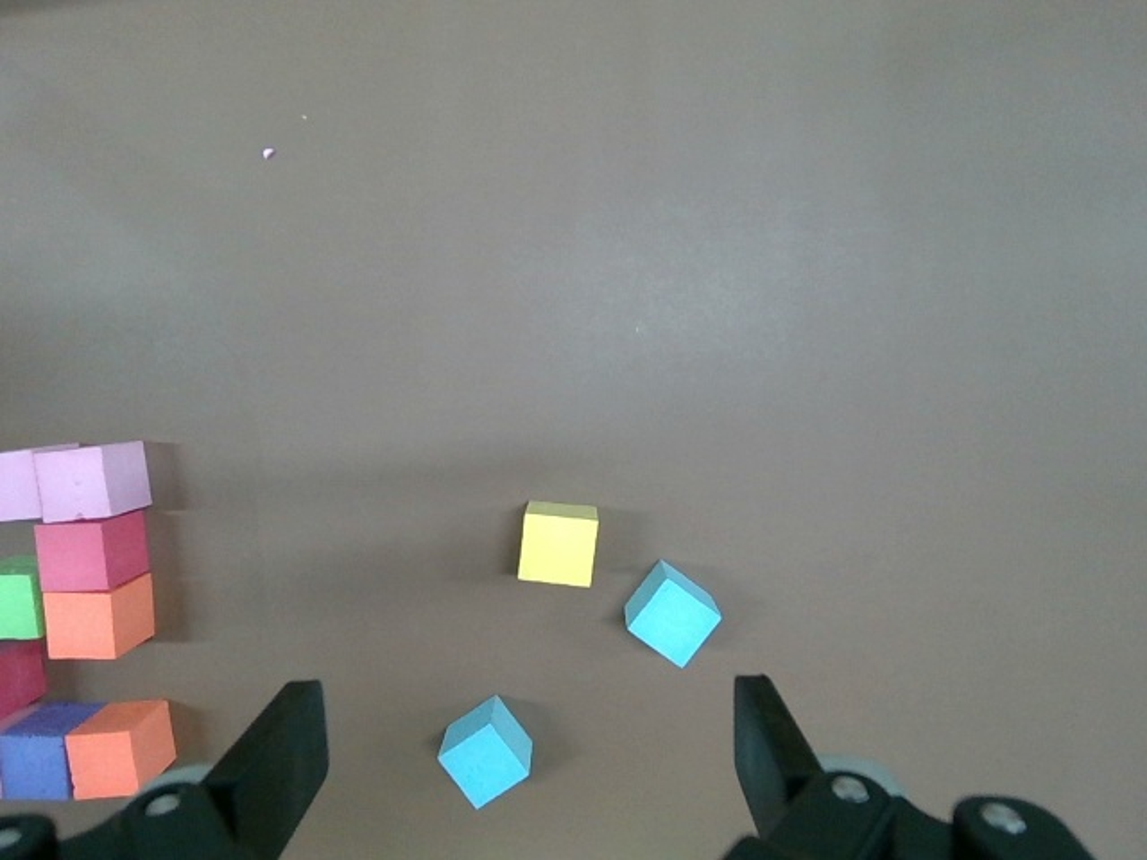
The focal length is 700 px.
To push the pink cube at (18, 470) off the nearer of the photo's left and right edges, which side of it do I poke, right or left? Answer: Right.
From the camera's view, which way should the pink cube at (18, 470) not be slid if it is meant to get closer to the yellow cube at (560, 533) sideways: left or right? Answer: Left.
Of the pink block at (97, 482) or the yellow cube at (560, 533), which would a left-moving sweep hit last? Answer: The pink block.
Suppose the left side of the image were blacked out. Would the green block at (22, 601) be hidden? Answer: Yes.
